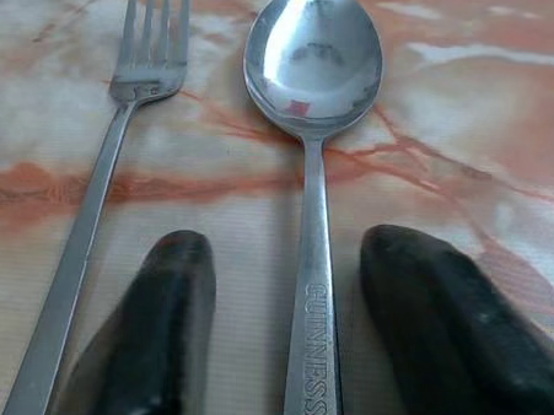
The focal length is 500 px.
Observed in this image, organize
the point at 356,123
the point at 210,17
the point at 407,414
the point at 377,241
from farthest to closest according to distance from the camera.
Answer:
the point at 210,17 > the point at 356,123 > the point at 377,241 > the point at 407,414

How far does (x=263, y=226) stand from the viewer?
0.121 metres

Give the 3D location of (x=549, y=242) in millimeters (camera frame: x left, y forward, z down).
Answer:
(-62, 120, 8)

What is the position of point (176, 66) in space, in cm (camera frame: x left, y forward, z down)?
(3.4, 16.4, -4.7)

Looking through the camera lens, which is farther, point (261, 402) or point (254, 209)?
point (254, 209)

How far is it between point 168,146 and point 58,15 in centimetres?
9.6

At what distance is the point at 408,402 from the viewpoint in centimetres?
8.7

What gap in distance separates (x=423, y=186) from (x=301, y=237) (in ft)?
0.122

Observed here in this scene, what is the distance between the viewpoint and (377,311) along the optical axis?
100 millimetres

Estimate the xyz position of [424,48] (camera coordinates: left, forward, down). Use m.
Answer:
(-0.049, 0.172, -0.053)

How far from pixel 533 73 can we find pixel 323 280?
10.8 cm

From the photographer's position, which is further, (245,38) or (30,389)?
(245,38)

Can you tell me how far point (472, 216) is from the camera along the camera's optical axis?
0.408ft

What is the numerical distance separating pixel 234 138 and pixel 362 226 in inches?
1.80

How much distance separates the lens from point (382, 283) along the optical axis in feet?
0.329

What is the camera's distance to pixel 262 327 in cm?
10.2

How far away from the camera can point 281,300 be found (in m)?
0.107

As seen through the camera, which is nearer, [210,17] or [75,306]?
[75,306]

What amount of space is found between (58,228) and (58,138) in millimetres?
36

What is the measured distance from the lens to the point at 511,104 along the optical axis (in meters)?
0.153

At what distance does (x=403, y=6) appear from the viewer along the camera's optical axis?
0.192 m

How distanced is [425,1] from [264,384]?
161 mm

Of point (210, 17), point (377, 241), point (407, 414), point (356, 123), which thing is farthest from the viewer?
point (210, 17)
